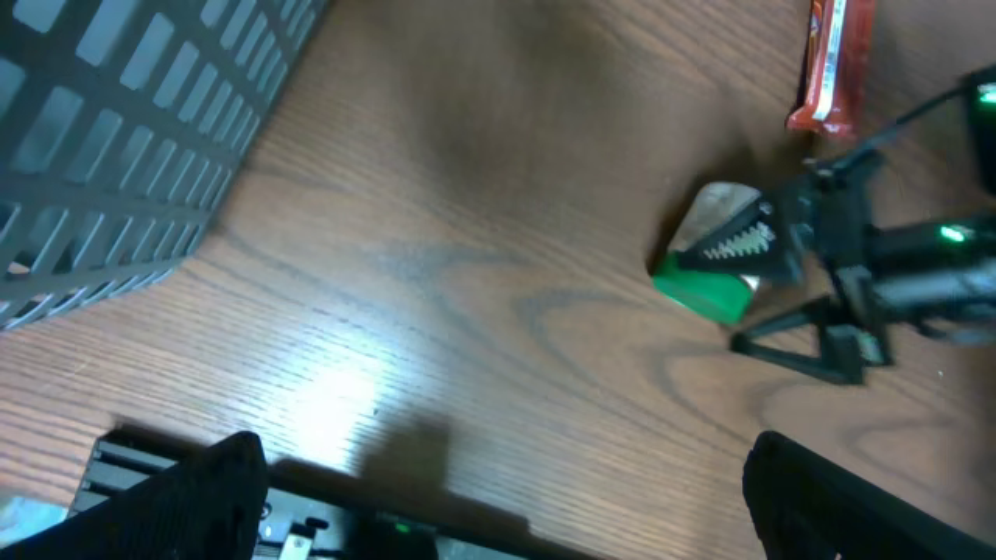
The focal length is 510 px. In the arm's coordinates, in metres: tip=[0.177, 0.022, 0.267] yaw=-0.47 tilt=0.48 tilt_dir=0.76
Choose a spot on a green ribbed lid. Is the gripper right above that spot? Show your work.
Green ribbed lid: at (713, 294)
Spot straight below the gripper: (432, 325)
Error right in the picture ~ 0.182 m
Error up in the picture ~ 0.025 m
Picture right, in the arm's axes = (cos(yaw), sin(yaw)) = (cos(-0.47), sin(-0.47)) = (0.892, -0.453)
Picture up, in the arm's axes = (-sin(yaw), cos(yaw)) = (0.453, 0.892)
Move = error right * picture right + error up * picture up = 0.182 * (0.892, -0.453) + 0.025 * (0.453, 0.892) = (0.174, -0.060) m
Goal = tip + move = (0.177, 0.022) + (0.174, -0.060) = (0.351, -0.038) m
Distance to move = sqrt(0.174**2 + (-0.060)**2) = 0.184 m
Lined up (within 0.02 m)? 0.184 >= 0.02, so no
